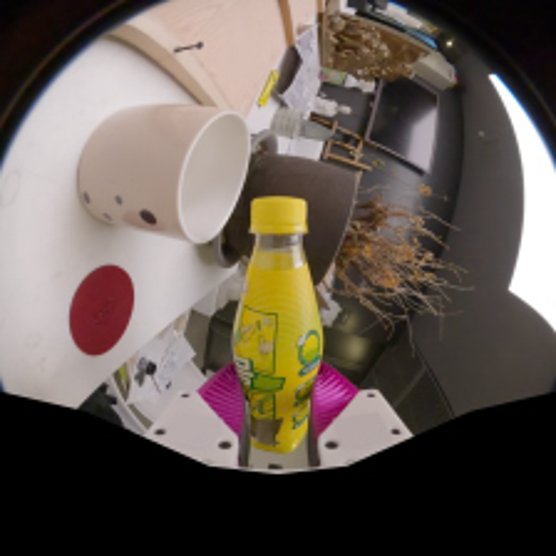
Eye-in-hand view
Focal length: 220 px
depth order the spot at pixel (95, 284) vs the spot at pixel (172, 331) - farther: the spot at pixel (172, 331)
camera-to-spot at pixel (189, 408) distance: 8.1cm
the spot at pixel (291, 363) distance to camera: 10.3cm
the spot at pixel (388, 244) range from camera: 39.7cm
